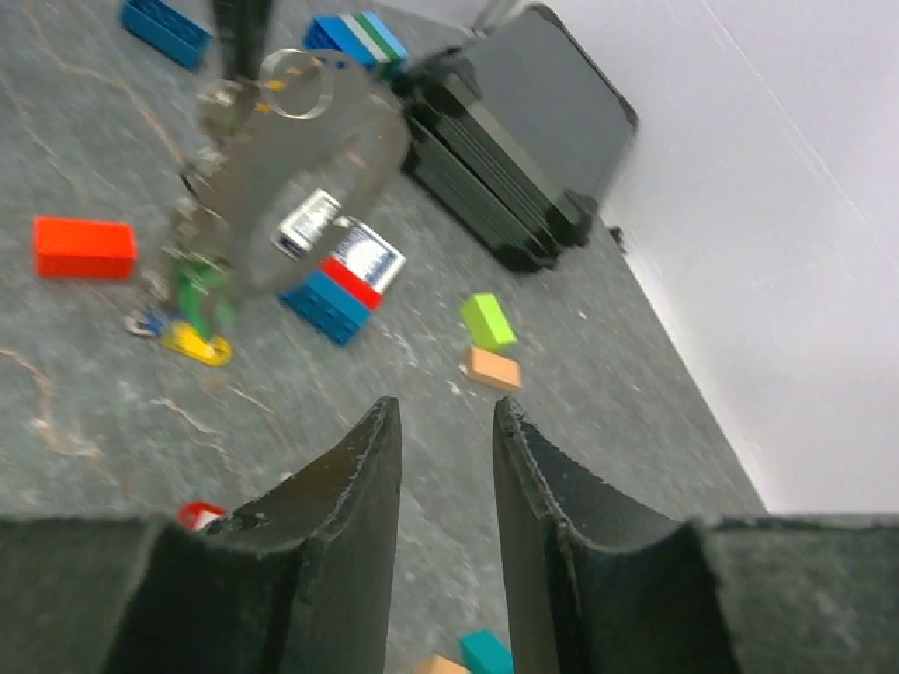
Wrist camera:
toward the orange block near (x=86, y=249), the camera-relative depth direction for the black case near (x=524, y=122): closer
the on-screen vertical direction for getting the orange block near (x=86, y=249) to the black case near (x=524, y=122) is up
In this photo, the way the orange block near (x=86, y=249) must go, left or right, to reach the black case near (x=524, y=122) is right.
